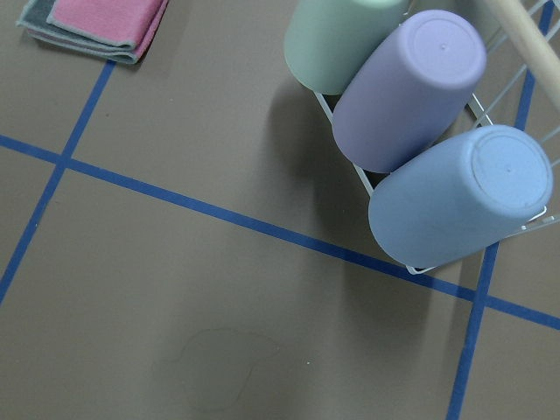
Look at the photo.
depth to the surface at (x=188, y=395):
337 millimeters
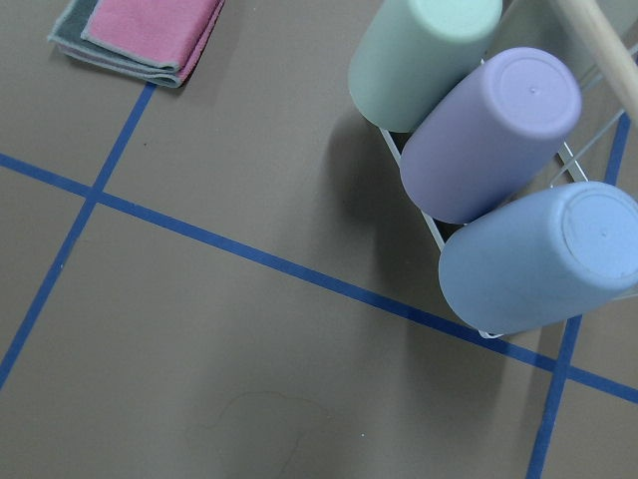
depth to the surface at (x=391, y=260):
371 millimeters
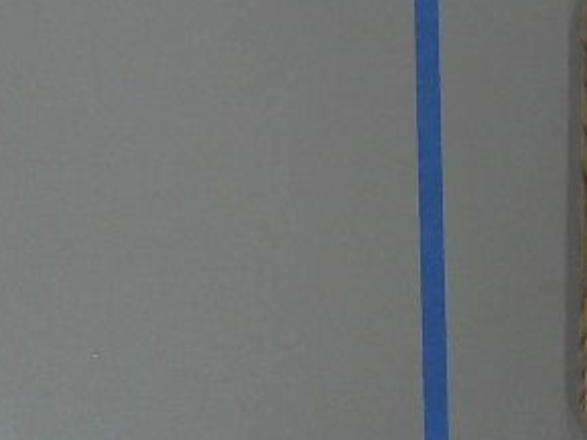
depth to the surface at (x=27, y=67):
401 millimeters
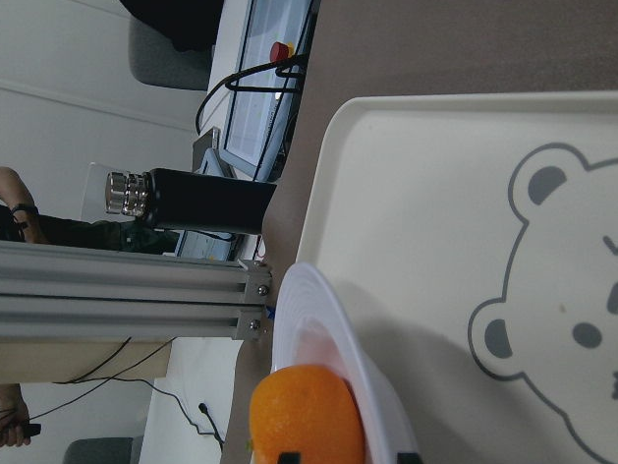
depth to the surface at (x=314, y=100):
373 millimeters
